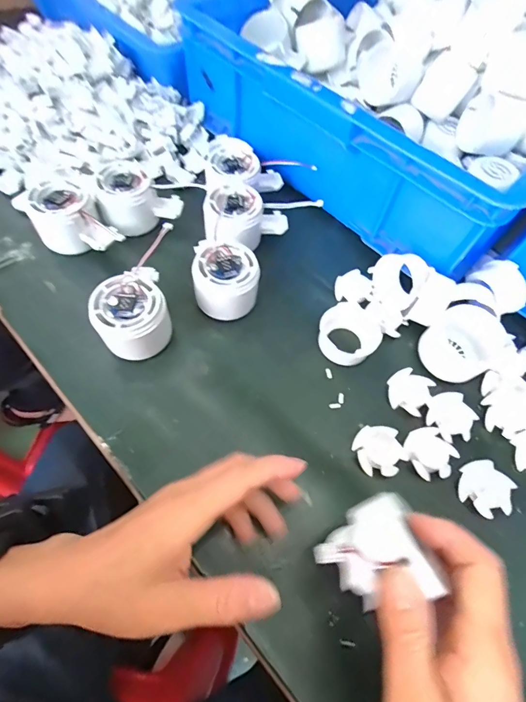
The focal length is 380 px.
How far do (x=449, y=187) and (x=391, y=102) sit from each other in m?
0.22

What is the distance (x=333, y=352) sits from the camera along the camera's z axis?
14.00 inches

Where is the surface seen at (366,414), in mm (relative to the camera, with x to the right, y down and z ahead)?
(91, 56, 333)

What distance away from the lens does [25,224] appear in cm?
41.1

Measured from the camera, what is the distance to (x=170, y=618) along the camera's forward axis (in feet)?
0.62

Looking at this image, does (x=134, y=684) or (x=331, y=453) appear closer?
(x=331, y=453)

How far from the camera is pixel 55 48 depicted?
1.455 ft

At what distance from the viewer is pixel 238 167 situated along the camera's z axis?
404mm

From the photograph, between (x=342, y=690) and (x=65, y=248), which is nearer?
(x=342, y=690)

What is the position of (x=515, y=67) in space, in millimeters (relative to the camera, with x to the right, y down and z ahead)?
(279, -313, 417)

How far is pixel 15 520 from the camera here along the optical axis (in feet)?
0.81

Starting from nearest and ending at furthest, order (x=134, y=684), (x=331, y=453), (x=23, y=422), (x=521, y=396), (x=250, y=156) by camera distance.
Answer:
(x=331, y=453) < (x=521, y=396) < (x=250, y=156) < (x=134, y=684) < (x=23, y=422)

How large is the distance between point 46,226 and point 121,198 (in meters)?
0.07

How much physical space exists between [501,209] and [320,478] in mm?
257

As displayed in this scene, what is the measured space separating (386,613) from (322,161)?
0.40 meters

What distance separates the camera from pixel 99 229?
381 millimetres

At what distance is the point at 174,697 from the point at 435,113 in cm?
81.5

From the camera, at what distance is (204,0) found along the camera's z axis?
17.64 inches

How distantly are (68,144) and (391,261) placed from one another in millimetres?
382

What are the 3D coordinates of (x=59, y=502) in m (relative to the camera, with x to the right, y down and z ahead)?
(-0.141, 0.104, 0.261)

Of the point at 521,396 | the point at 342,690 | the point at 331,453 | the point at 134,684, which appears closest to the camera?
the point at 342,690

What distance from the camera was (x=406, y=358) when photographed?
1.183 ft

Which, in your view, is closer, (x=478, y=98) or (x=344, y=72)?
(x=478, y=98)
